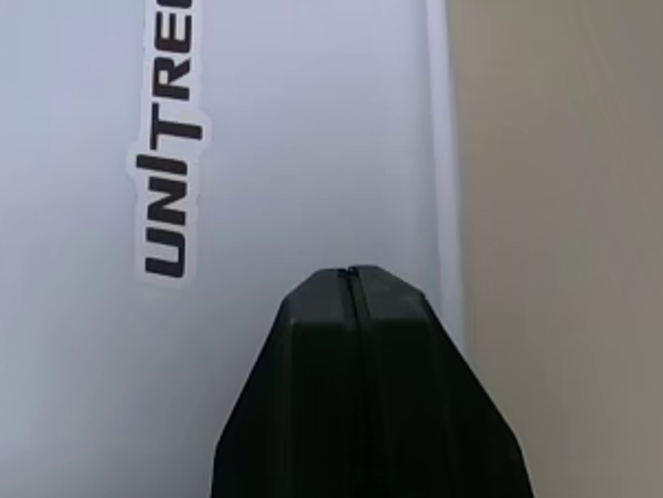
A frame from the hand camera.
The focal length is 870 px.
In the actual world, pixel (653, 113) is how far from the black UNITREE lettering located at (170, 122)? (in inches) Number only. 3.2
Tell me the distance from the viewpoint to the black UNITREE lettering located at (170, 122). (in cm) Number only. 14.1
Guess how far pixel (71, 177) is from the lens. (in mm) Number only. 138
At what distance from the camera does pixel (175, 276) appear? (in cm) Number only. 13.2
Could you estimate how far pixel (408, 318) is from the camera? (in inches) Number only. 3.7
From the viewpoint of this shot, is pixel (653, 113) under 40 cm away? yes
